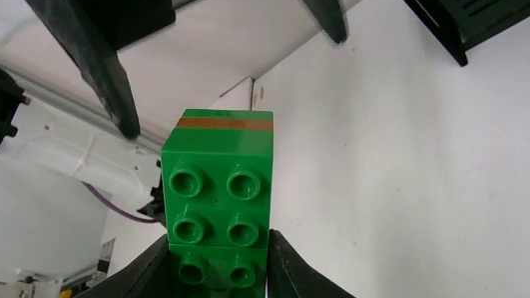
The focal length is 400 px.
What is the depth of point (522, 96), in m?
0.347
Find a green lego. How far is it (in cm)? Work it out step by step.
Position in the image: (218, 151)
Endpoints: (167, 217), (269, 219)
Apparent span = sqrt((269 - 167)**2 + (219 - 217)**2) = 102 px
Actual span ~ 3.0 cm
Distance = focal length * actual span / apparent span = 400 * 3.0 / 102 = 11.8 cm
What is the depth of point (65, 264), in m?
1.936
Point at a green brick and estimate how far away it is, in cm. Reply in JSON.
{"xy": [220, 285], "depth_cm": 12.8}
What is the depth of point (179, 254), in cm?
12.4
